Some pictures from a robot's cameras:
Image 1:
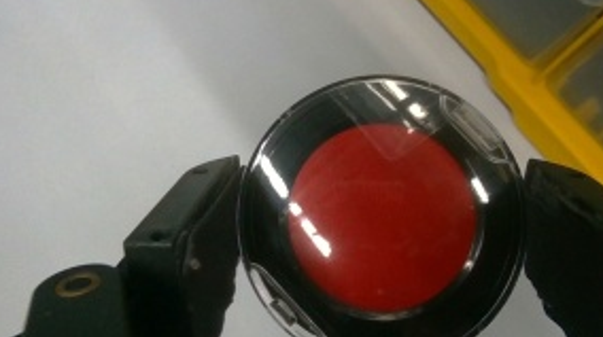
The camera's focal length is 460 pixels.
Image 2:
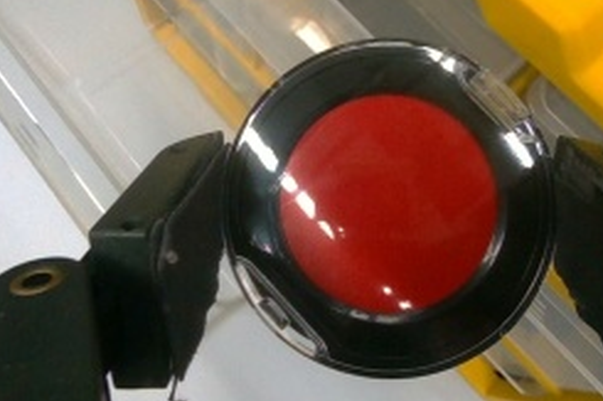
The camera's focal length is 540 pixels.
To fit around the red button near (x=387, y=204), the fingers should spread 0.035 m.
